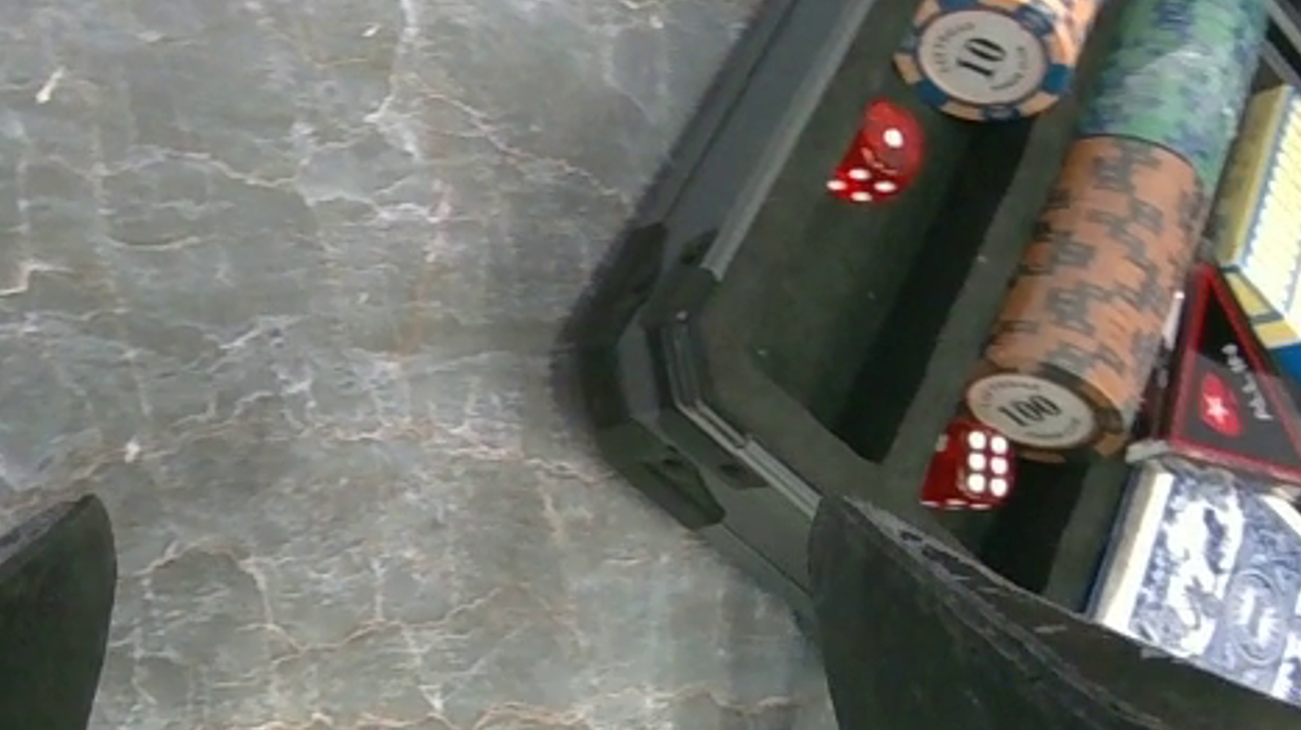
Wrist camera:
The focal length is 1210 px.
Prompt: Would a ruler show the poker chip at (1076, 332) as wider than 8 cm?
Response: No.

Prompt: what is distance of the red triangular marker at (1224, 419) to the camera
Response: About 27.3 cm.

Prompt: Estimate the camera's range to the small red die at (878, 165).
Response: About 26.8 cm.

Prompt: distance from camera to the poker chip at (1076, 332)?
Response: About 25.7 cm.

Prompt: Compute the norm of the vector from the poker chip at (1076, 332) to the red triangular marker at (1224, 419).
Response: About 4.9 cm.

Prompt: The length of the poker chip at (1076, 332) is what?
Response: About 7.7 cm.

